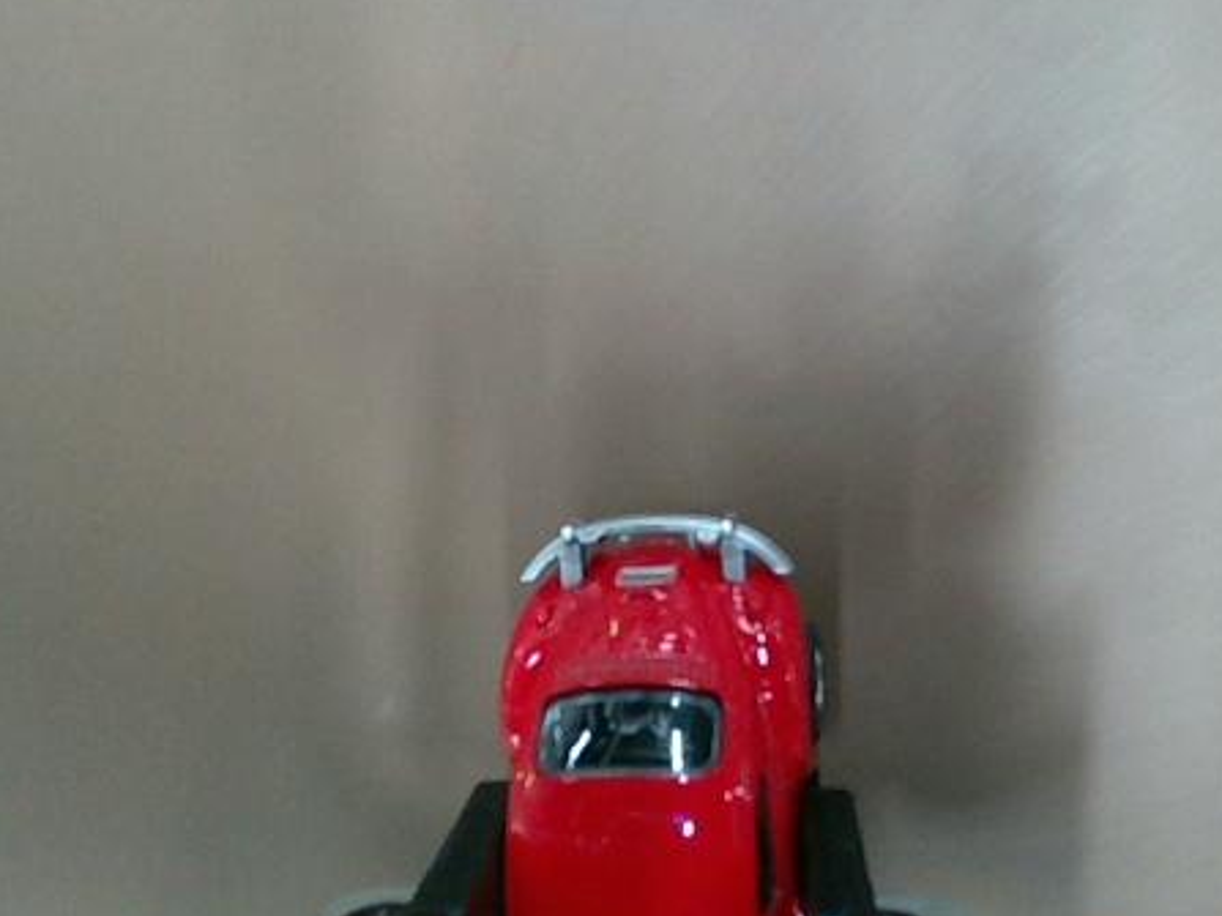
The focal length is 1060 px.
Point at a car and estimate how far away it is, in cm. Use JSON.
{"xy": [662, 679], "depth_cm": 13.0}
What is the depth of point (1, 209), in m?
0.18
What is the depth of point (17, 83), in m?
0.17
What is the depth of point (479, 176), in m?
0.17
